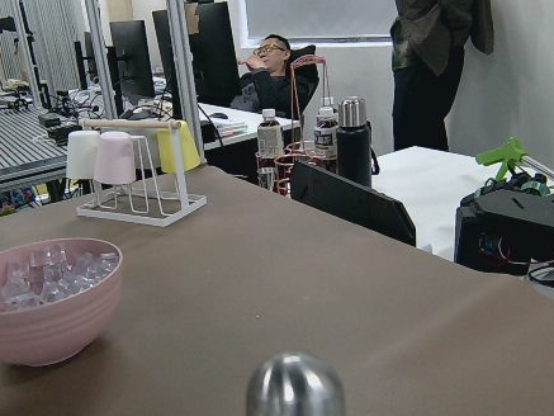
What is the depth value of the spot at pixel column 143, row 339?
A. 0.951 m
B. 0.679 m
B. 0.679 m
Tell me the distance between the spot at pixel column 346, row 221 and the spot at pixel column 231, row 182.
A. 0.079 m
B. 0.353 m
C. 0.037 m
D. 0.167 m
B. 0.353 m
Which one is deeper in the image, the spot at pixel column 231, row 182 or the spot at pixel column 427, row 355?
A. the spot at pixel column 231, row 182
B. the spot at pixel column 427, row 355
A. the spot at pixel column 231, row 182
